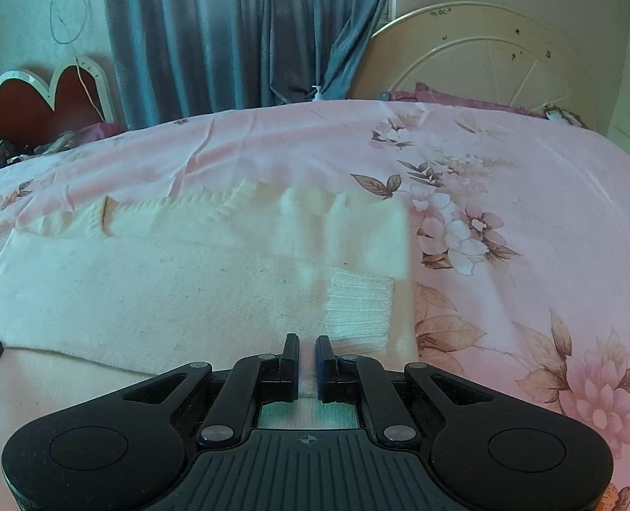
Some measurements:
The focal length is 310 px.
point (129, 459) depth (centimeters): 4.1
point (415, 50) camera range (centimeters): 121.3
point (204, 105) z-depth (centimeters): 133.9
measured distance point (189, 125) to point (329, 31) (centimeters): 115.9
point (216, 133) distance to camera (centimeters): 36.6
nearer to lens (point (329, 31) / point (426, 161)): point (426, 161)
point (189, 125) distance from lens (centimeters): 39.4
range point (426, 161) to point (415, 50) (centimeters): 131.9
